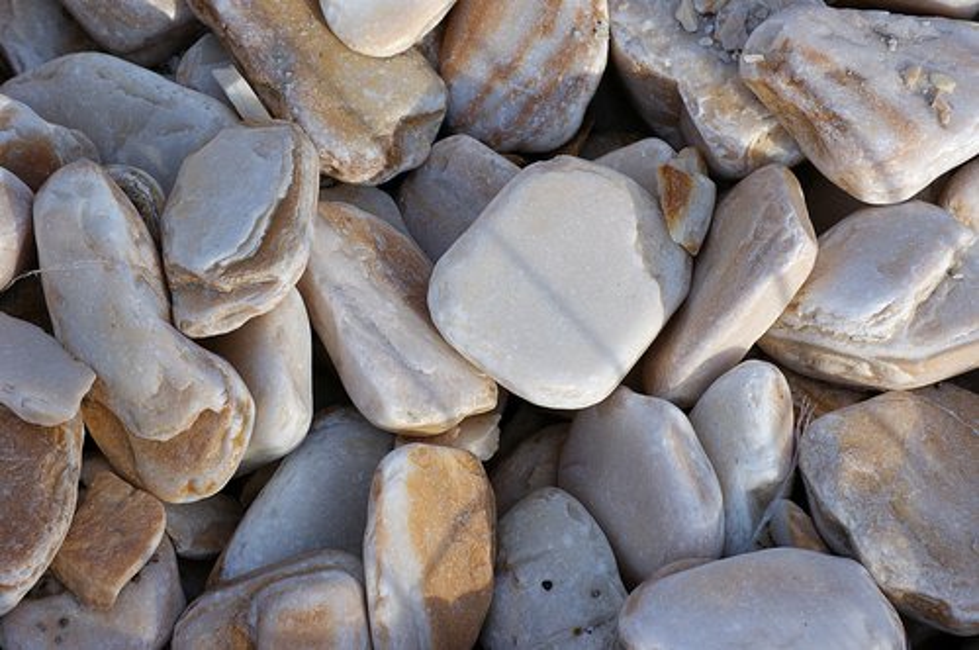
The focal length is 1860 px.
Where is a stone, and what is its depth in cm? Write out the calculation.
Position in the image: (136, 329)
Opposite edges: (57, 173), (206, 494)
Size in the image = √((206 − 57)² + (494 − 173)²) = 354 px
True size ≈ 8.8 cm
Depth = focal length × true size / size in the image = 1860 × 8.8 / 354 = 46.2 cm
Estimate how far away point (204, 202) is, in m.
0.474
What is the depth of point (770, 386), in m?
0.477
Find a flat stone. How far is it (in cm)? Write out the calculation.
Position in the image: (560, 282)
Opposite edges: (472, 361), (652, 202)
Size in the image = √((652 − 472)² + (361 − 202)²) = 240 px
True size ≈ 6.2 cm
Depth = focal length × true size / size in the image = 1860 × 6.2 / 240 = 48.0 cm
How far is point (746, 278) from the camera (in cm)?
47.9
